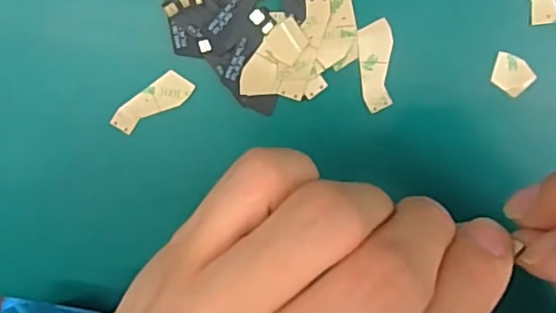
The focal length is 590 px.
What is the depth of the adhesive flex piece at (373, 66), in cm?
24.3
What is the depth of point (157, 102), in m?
0.250
